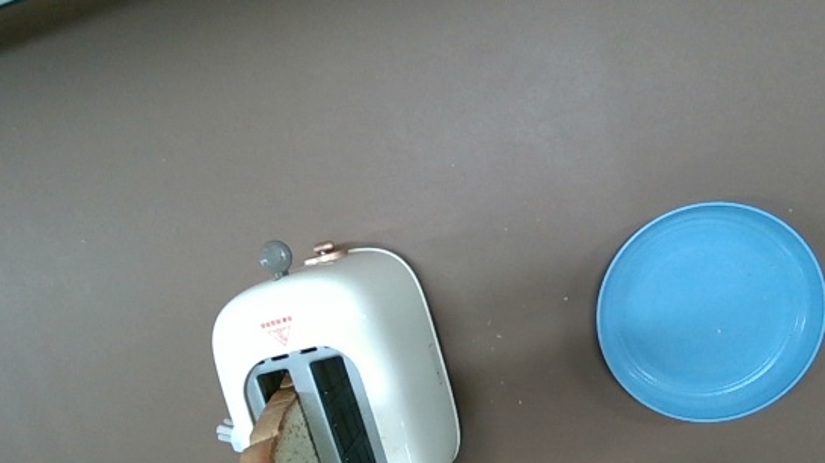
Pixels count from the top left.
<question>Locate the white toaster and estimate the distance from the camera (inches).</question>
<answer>395,383, 16.5in</answer>
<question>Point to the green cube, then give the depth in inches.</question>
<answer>Not in this picture</answer>
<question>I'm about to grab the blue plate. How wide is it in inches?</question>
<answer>7.9</answer>
